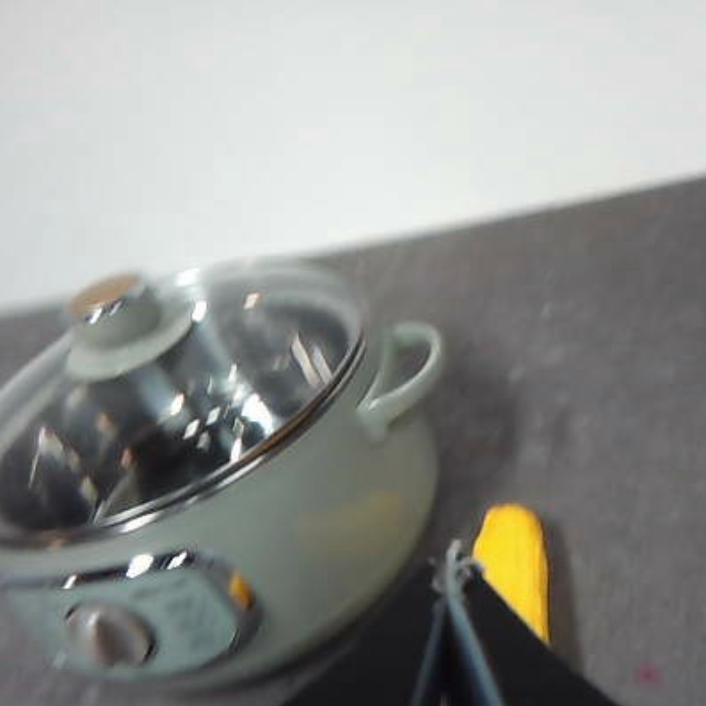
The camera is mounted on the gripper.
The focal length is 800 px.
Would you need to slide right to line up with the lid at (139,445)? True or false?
false
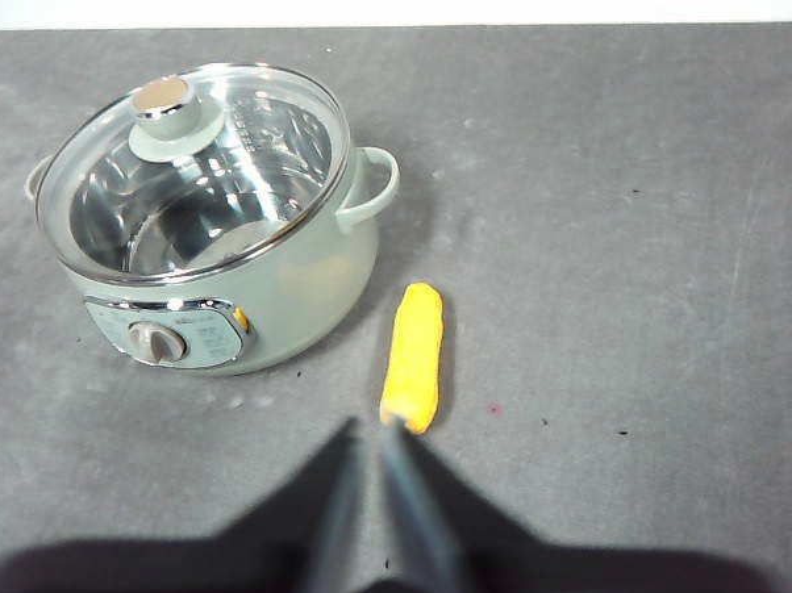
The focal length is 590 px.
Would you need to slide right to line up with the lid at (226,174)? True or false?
false
